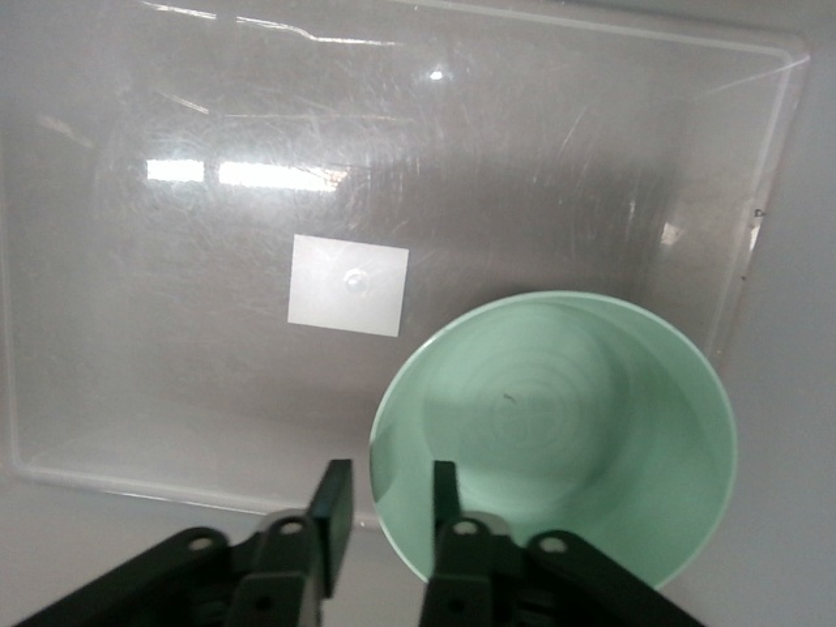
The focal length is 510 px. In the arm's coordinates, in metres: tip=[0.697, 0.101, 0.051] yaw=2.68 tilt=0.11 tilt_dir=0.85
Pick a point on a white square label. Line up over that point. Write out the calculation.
White square label: at (346, 284)
Going straight down, the gripper lands at: (394, 487)
Gap right in the picture ≈ -0.020 m
Gap up in the picture ≈ 0.068 m
Picture right, in the arm's axes = (cos(yaw), sin(yaw)) = (cos(2.68), sin(2.68)) = (-0.895, 0.445)
Picture up, in the arm's axes = (-sin(yaw), cos(yaw)) = (-0.445, -0.895)
Move = gap right · picture right + gap up · picture up = -0.020 · (-0.895, 0.445) + 0.068 · (-0.445, -0.895) = (-0.012, -0.070) m
Goal = tip + move = (0.697, 0.101) + (-0.012, -0.070) = (0.685, 0.031) m
Distance to move = √((-0.012)² + (-0.070)²) = 0.071 m
Lined up to begin with (within 0.02 m)? 0.071 ≥ 0.02, so no
